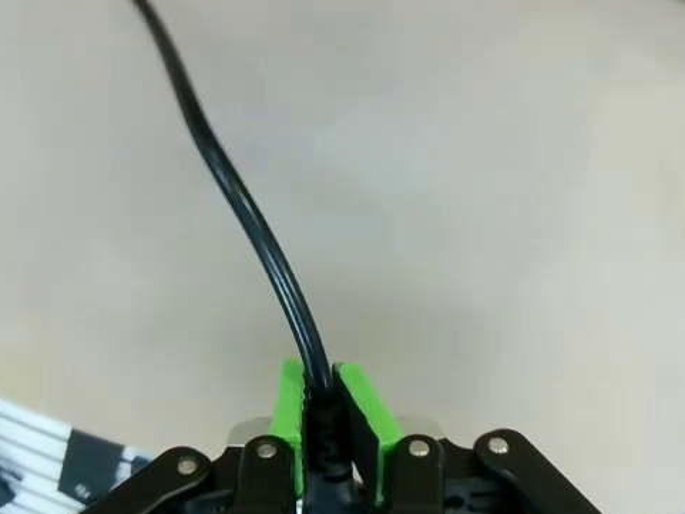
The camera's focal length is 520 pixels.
closer to viewer point (239, 333) vs point (504, 484)	Point (504, 484)
range to point (460, 486)	10 centimeters
camera depth of point (613, 4)	30 centimeters
